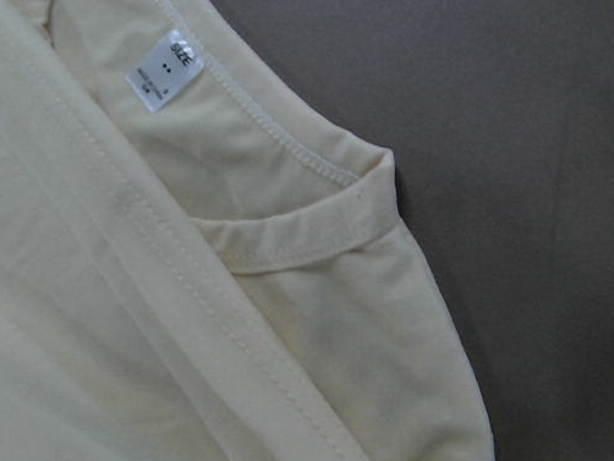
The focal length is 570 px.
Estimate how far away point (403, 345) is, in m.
0.171
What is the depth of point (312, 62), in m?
0.187
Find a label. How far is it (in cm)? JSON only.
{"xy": [173, 65], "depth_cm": 20.1}
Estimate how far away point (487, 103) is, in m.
0.170
